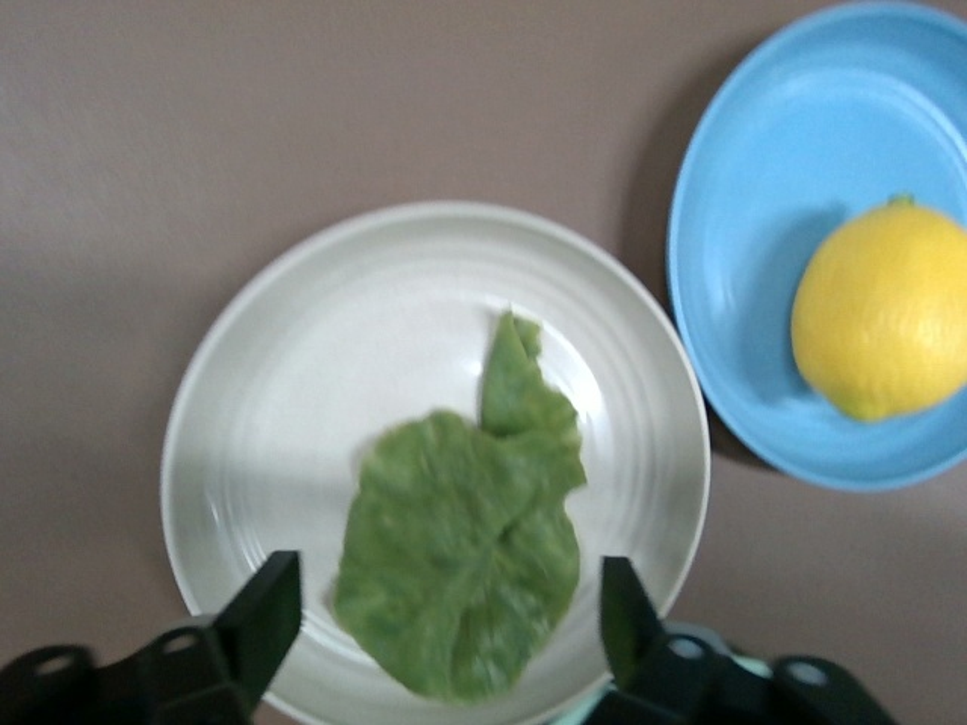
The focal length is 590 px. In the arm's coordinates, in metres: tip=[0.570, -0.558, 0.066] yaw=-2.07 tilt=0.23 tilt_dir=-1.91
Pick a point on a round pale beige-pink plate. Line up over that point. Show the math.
Round pale beige-pink plate: at (302, 363)
Going straight down, the gripper lands at: (427, 528)
Gap right in the image ≈ -0.043 m
Gap up in the image ≈ 0.063 m
Image right, in the arm's axes = (cos(yaw), sin(yaw)) = (cos(-2.07), sin(-2.07)) = (-0.479, -0.878)
Image up, in the arm's axes = (-sin(yaw), cos(yaw)) = (0.878, -0.479)
Move = gap right × image right + gap up × image up = -0.043 × (-0.479, -0.878) + 0.063 × (0.878, -0.479) = (0.076, 0.008) m
Target = tip + move = (0.570, -0.558) + (0.076, 0.008) = (0.646, -0.550) m
Distance to move = √(0.076² + 0.008²) = 0.076 m
Lined up already (within 0.02 m)? 0.076 ≥ 0.02, so no
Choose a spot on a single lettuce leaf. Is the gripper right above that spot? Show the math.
Single lettuce leaf: at (461, 561)
Going straight down, the gripper lands at: (427, 528)
Gap right in the image ≈ 0.012 m
Gap up in the image ≈ -0.013 m
Image right, in the arm's axes = (cos(yaw), sin(yaw)) = (cos(-2.07), sin(-2.07)) = (-0.479, -0.878)
Image up, in the arm's axes = (-sin(yaw), cos(yaw)) = (0.878, -0.479)
Move = gap right × image right + gap up × image up = 0.012 × (-0.479, -0.878) + (-0.013) × (0.878, -0.479) = (-0.017, -0.004) m
Target = tip + move = (0.570, -0.558) + (-0.017, -0.004) = (0.553, -0.562) m
Distance to move = √((-0.017)² + (-0.004)²) = 0.017 m
Lined up (within 0.02 m)? 0.017 < 0.02, so yes
